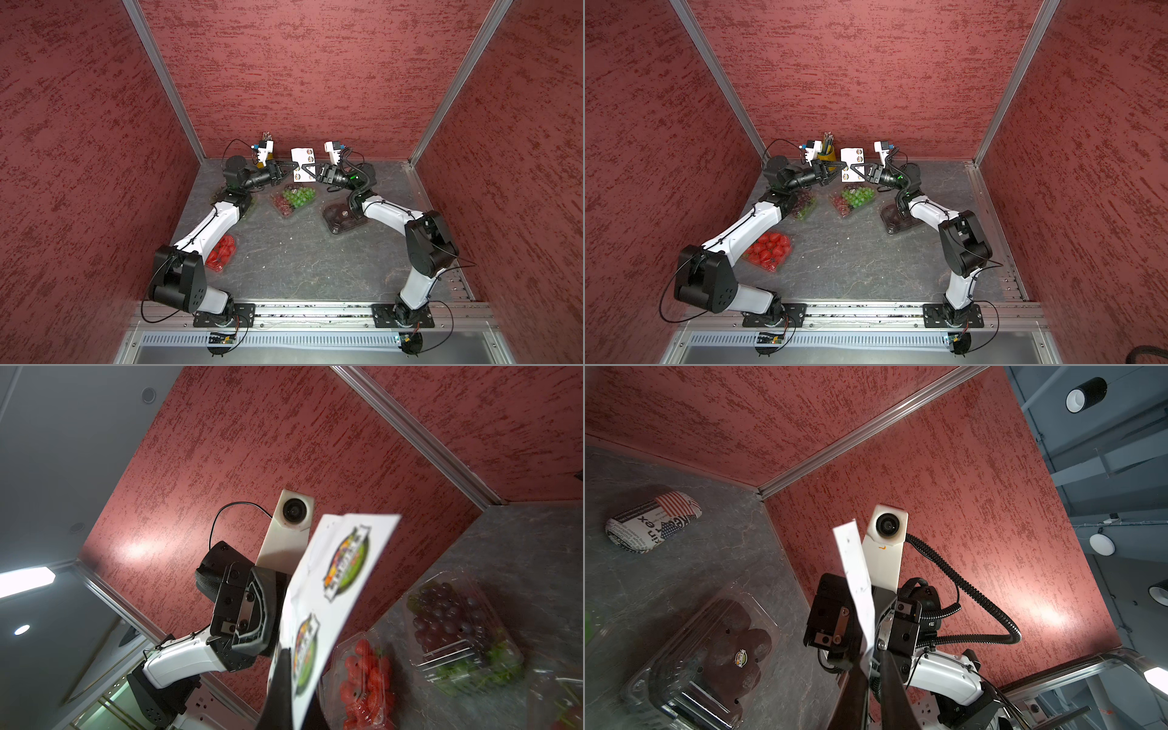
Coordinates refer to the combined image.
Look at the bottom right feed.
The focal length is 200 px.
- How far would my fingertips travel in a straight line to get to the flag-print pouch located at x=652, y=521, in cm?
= 44.4
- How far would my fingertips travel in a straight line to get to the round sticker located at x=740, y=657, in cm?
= 33.9
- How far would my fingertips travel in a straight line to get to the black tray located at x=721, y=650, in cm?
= 33.1
